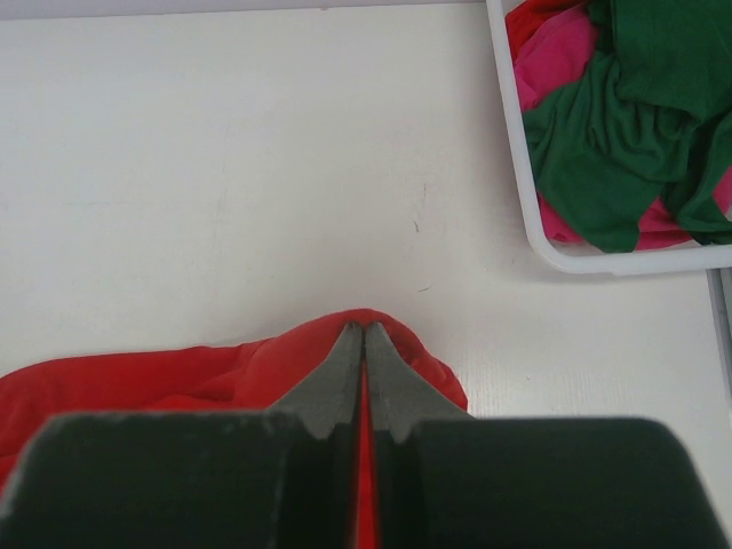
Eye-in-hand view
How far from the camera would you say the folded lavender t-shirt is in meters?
I'd need a view that shows the folded lavender t-shirt, and this one doesn't.
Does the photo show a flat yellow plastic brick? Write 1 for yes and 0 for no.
0
